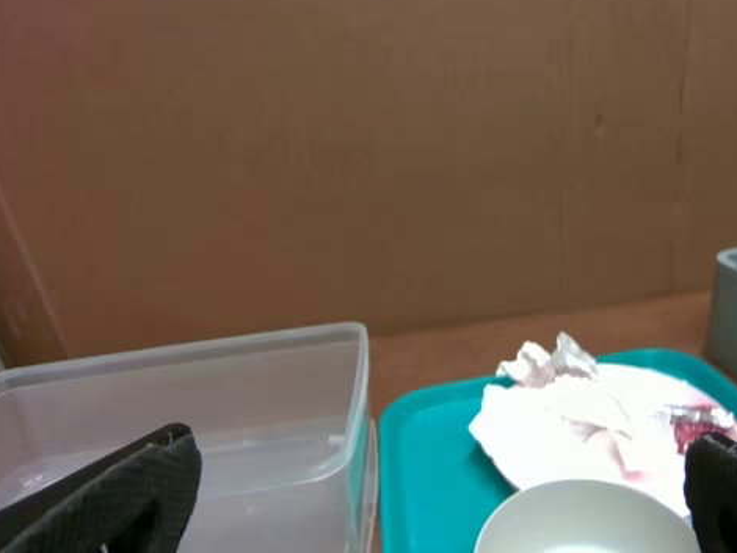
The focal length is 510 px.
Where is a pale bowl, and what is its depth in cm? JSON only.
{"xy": [577, 519], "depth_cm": 30.4}
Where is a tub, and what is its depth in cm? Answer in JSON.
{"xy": [179, 403], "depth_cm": 43.1}
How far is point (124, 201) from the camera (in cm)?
58.2
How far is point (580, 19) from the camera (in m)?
0.54
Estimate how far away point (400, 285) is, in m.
0.63
